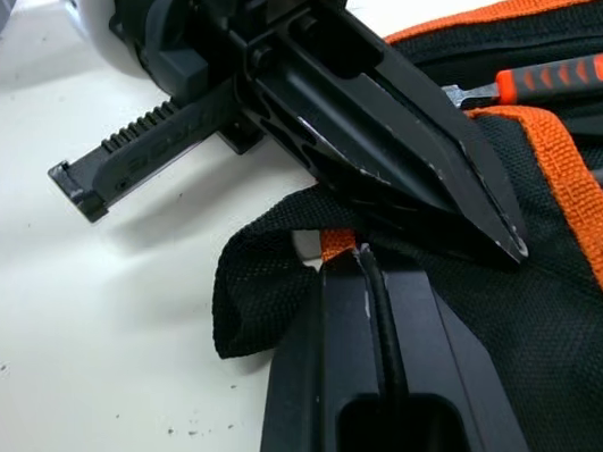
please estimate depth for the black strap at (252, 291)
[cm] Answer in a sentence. That's 9.7 cm.
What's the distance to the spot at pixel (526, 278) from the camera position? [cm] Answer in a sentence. The camera is 9.1 cm from the spot at pixel (526, 278).
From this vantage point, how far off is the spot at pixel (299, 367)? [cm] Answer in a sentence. The camera is 6.3 cm from the spot at pixel (299, 367).
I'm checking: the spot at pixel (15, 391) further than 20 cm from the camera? No.
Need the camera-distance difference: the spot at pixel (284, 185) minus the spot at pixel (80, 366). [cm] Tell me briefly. About 2.3 cm further away.
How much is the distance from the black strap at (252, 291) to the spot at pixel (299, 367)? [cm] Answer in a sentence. I get 3.6 cm.
